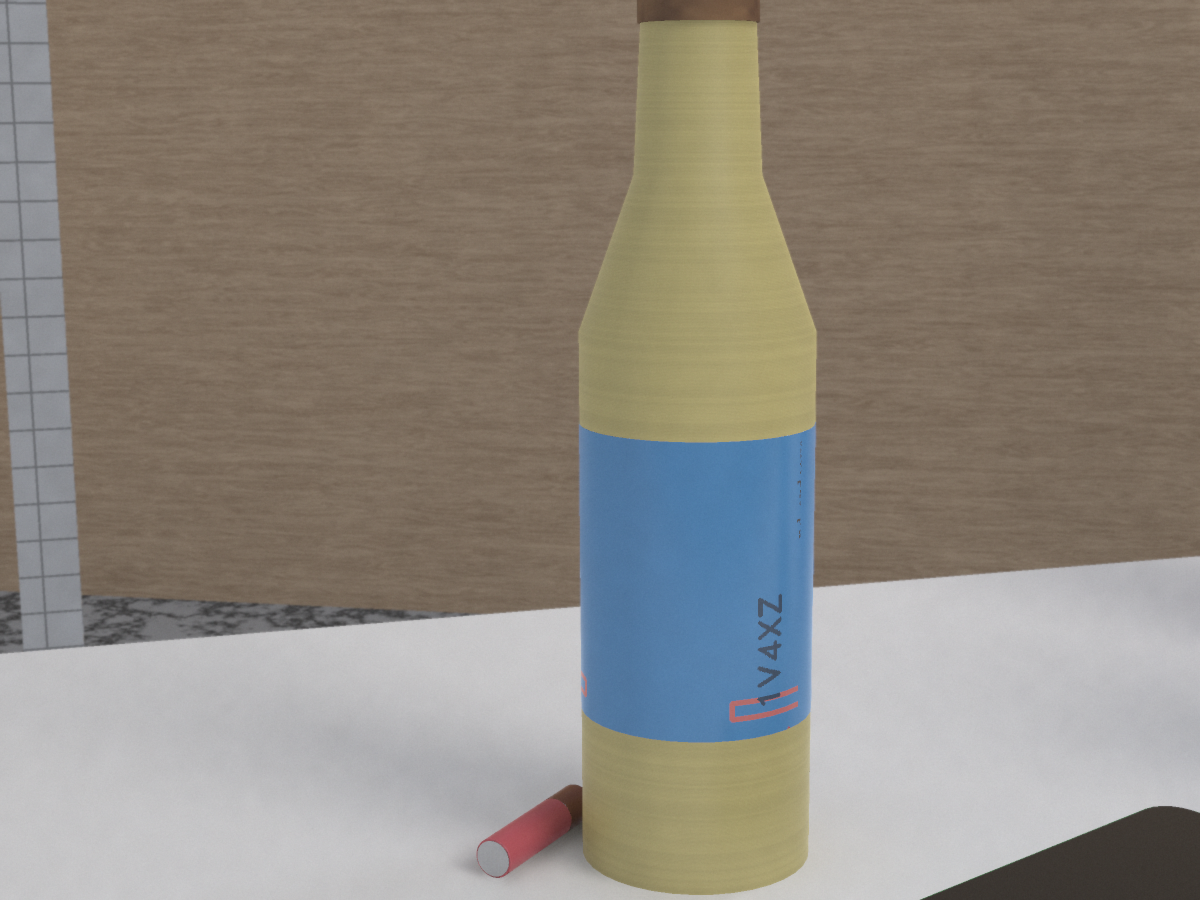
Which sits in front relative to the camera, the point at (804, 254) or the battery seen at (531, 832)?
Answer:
battery seen at (531, 832)
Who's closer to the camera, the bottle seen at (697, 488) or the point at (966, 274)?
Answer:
bottle seen at (697, 488)
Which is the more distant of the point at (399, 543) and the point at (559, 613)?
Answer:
point at (399, 543)
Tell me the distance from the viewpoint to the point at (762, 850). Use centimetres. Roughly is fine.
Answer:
46
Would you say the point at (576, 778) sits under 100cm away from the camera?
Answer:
yes
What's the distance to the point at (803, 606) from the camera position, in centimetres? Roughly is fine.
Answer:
46
